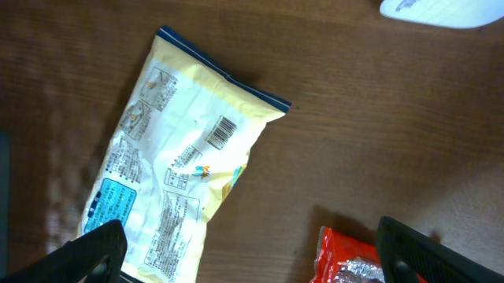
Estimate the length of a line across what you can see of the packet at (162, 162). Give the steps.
Physical size ≈ 11.7 cm
Opposite edges: (113, 135), (225, 197)
Size in pixels = √((225 − 113)² + (197 − 135)²) = 128 px
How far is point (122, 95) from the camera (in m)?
0.25
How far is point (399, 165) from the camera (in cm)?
24.7
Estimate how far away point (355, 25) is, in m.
0.23
